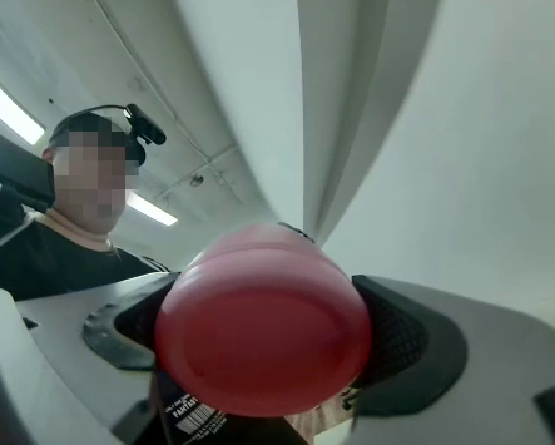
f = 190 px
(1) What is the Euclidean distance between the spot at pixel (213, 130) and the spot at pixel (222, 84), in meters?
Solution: 1.242 m
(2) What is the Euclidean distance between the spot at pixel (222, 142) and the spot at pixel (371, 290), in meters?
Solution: 2.598 m
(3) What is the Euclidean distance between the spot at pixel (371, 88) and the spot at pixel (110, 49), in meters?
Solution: 2.088 m
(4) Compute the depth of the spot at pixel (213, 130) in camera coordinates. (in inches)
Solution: 81.9 in
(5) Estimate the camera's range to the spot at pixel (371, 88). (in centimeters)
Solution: 36.3 cm
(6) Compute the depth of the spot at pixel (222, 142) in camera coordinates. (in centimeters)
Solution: 231.1 cm
